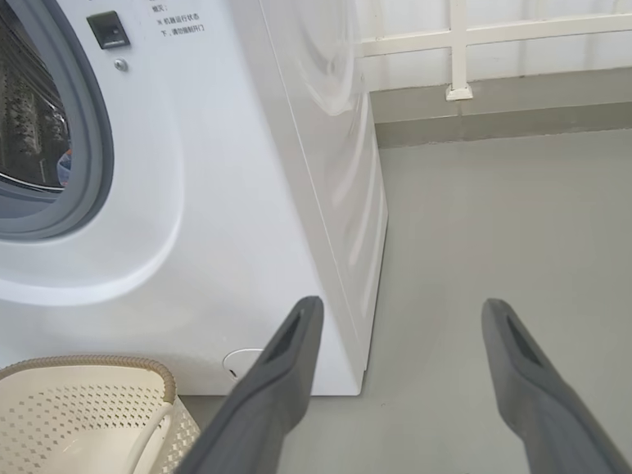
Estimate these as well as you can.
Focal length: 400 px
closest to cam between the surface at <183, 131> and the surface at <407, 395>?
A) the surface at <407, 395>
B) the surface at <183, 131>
B
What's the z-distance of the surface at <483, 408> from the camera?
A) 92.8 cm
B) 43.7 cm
B
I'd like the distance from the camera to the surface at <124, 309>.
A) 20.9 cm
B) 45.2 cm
B
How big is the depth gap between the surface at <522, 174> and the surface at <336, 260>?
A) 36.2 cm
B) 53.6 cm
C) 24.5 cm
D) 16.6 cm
A
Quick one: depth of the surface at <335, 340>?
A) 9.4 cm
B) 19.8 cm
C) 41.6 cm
C
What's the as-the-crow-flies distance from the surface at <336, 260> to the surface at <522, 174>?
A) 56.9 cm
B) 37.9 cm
A
